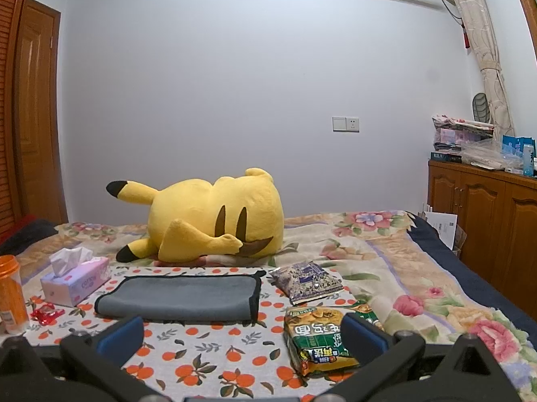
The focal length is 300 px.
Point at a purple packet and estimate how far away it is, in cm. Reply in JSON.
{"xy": [305, 282], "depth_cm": 56.2}
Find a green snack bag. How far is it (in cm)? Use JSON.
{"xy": [323, 336], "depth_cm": 37.0}
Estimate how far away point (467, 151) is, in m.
1.23
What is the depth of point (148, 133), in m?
1.75
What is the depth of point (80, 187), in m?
1.90
